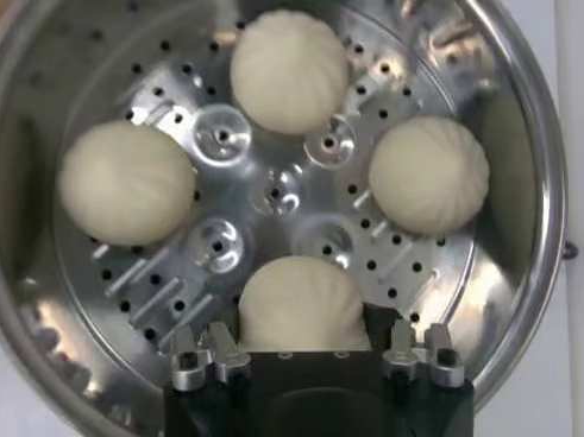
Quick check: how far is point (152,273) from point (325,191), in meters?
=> Straight line: 0.124 meters.
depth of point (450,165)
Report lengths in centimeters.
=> About 23.0 centimeters from the camera.
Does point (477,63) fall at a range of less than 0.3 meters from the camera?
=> yes
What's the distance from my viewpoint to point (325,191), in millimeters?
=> Roughly 266 millimeters.
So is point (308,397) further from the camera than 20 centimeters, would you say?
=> no
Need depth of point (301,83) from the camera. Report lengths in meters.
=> Point (301,83) sits about 0.229 meters away.
